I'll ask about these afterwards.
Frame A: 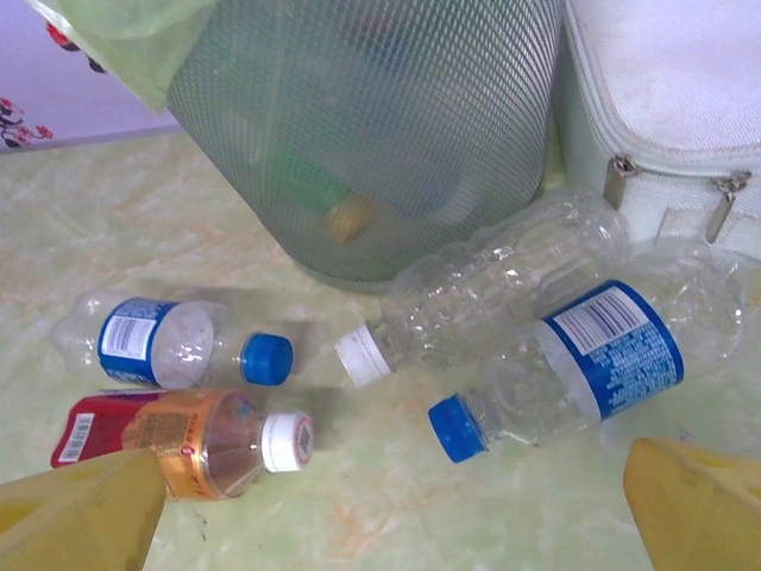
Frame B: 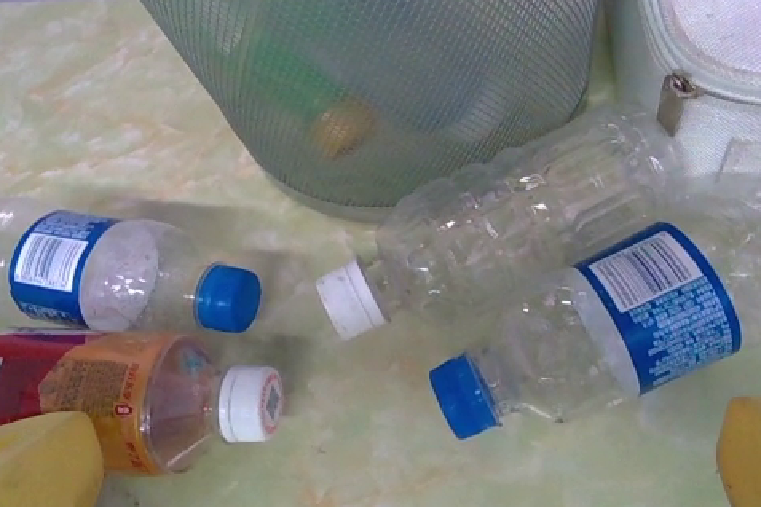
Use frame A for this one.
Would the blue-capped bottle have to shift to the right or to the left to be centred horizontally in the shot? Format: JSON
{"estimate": "left"}
